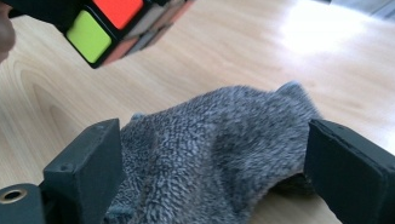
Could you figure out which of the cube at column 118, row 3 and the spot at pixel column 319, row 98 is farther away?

the spot at pixel column 319, row 98

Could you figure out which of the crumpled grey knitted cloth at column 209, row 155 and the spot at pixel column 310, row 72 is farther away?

the spot at pixel column 310, row 72

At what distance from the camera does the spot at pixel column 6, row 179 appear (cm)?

approx. 19.4 cm

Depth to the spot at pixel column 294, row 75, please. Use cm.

approx. 30.0 cm

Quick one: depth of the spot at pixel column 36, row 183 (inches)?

approx. 7.6 in

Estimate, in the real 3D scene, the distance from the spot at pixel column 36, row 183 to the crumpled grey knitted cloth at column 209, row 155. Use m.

approx. 0.134 m

